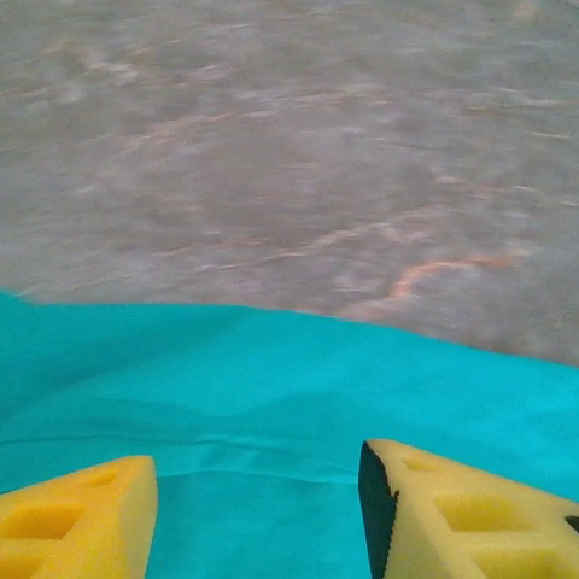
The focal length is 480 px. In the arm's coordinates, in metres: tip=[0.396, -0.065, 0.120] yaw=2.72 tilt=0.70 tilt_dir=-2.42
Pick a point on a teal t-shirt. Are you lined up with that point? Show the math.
Teal t-shirt: at (233, 398)
Spot straight below the gripper: (175, 421)
Offset right in the image: about 0.024 m
Offset up in the image: about 0.008 m
Image right, in the arm's axes = (cos(yaw), sin(yaw)) = (cos(2.72), sin(2.72)) = (-0.912, 0.409)
Image up, in the arm's axes = (-sin(yaw), cos(yaw)) = (-0.409, -0.912)
Move = offset right * image right + offset up * image up = 0.024 * (-0.912, 0.409) + 0.008 * (-0.409, -0.912) = (-0.025, 0.003) m
New position = tip + move = (0.396, -0.065) + (-0.025, 0.003) = (0.371, -0.062) m
Distance to move = sqrt((-0.025)^2 + 0.003^2) = 0.025 m
Lined up (within 0.02 m)? 0.025 >= 0.02, so no
